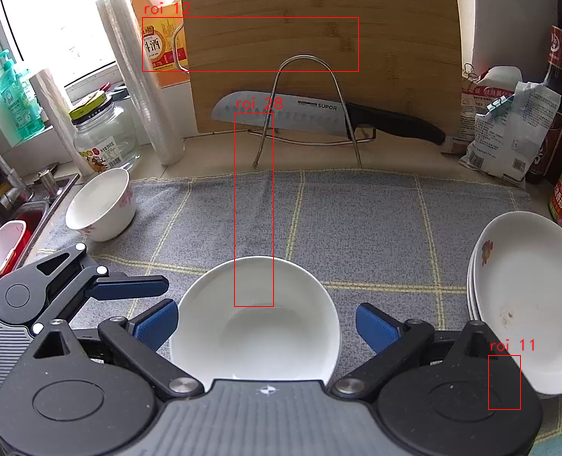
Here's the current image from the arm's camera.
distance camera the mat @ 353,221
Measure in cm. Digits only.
29.6
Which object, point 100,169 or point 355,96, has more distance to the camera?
point 100,169
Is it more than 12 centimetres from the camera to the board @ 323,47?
yes
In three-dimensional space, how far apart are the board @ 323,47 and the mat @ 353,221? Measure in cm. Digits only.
20.8
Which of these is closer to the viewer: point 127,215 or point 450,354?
point 450,354
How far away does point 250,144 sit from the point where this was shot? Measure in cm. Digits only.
42.6
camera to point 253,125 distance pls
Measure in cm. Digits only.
35.1
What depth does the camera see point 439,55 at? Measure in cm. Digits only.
25.5
